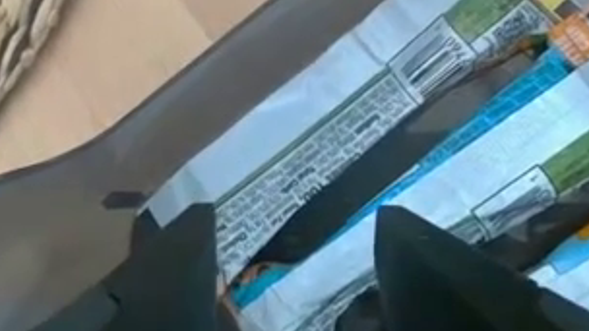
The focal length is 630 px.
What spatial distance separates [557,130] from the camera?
163mm

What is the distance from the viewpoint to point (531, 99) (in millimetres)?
166

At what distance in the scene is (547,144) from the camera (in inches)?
6.42

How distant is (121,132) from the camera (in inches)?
6.23

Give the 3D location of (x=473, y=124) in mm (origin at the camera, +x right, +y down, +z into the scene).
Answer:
(46, -11, 167)

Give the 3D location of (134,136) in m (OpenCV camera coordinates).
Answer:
(-0.042, -0.008, 0.162)

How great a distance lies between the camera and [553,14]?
0.170 meters

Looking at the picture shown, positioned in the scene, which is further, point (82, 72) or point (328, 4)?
point (82, 72)

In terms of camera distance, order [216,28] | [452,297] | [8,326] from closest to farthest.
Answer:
[452,297]
[8,326]
[216,28]

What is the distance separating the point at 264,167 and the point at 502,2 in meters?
0.076

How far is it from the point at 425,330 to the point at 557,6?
0.116 m

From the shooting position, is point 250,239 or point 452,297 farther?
point 250,239

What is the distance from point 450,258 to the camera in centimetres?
8.8

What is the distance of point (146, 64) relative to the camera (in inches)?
8.10

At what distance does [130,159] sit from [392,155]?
0.231ft

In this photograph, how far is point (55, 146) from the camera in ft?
0.688

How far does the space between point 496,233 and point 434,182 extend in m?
0.020

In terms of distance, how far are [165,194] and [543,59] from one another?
107 mm

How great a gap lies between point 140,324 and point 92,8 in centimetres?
16.8

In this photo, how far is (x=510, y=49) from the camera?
16.9cm

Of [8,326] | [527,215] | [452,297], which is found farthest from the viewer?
[527,215]

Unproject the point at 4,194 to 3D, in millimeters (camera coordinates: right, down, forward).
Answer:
(-66, 7, 137)

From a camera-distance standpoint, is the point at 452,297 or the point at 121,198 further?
the point at 121,198
